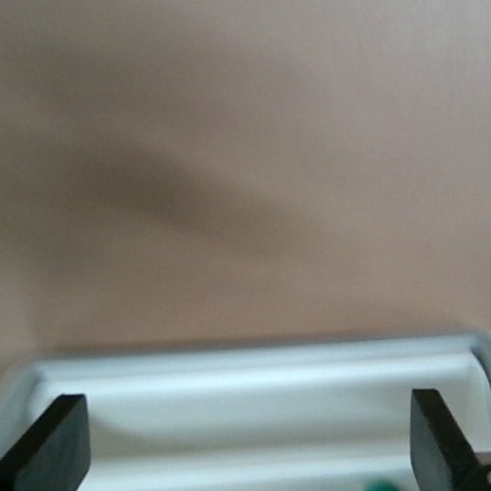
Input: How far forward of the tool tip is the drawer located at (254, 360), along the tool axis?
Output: Roughly 148 millimeters.
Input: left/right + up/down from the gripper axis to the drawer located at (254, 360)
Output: Left 8 millimeters / down 45 millimeters.
